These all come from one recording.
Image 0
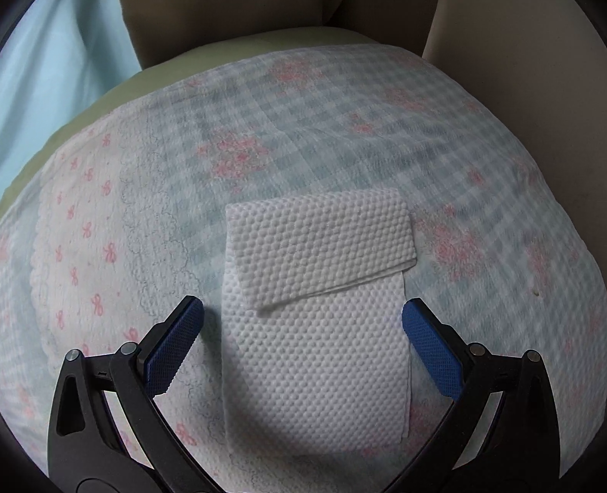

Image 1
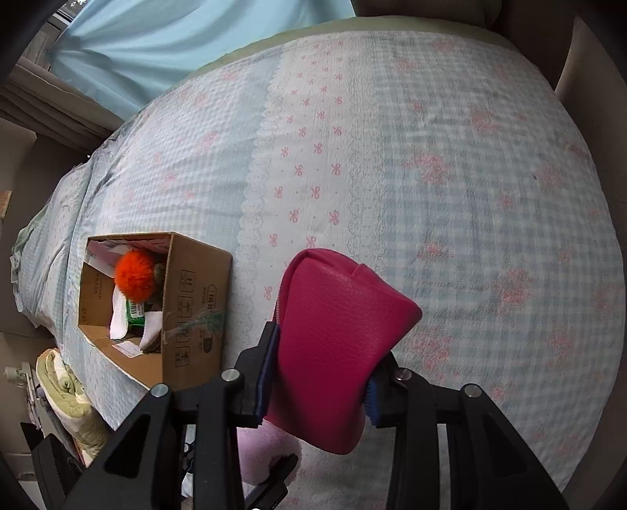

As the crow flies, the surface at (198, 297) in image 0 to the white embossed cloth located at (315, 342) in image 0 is 65 mm.
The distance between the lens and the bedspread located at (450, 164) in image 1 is 216 mm.
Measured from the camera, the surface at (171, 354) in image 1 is 205 mm away.
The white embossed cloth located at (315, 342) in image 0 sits 109 mm from the camera.
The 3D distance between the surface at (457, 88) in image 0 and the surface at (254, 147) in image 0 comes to 263 mm.
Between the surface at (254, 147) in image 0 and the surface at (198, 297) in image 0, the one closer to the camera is the surface at (198, 297) in image 0.
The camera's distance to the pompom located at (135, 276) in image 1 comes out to 257 mm.
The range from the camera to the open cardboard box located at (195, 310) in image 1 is 243 mm.
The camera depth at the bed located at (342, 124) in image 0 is 160 mm.
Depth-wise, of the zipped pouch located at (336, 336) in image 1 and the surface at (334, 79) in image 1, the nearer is the zipped pouch located at (336, 336) in image 1.
